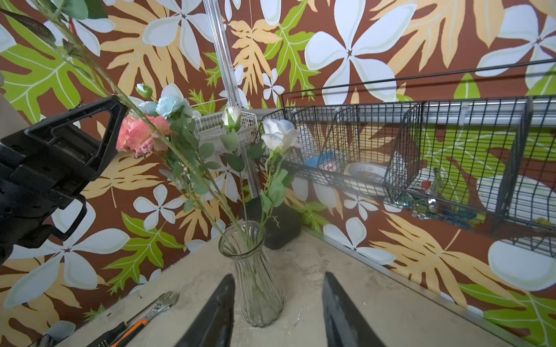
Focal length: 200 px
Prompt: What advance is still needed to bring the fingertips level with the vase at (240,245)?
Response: 0.240 m.

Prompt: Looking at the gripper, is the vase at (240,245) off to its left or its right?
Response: Left.

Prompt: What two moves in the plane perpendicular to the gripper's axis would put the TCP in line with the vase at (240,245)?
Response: 0.079 m to the left, then 0.221 m down.

